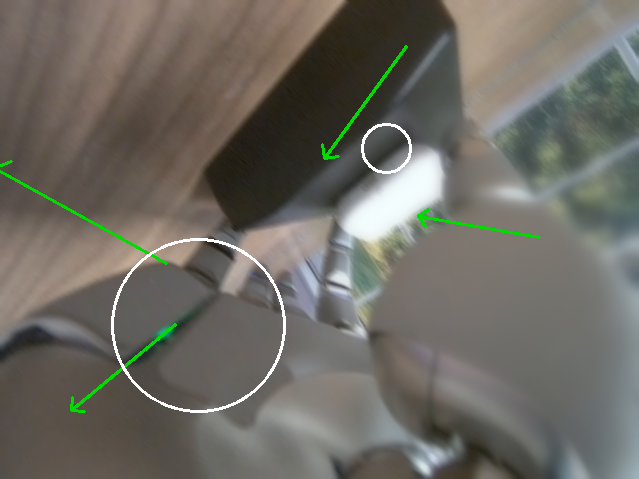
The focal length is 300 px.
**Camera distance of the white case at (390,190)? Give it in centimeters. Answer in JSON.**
{"result_cm": 13.8}

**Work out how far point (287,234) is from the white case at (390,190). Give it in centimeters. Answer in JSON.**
{"result_cm": 21.8}

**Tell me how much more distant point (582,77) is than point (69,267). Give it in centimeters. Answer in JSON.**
{"result_cm": 30.4}

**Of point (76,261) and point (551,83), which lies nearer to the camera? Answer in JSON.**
{"result": "point (76,261)"}

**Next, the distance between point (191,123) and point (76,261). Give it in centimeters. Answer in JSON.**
{"result_cm": 8.9}

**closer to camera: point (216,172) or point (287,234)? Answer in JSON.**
{"result": "point (216,172)"}

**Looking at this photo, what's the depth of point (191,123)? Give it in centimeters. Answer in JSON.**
{"result_cm": 10.3}

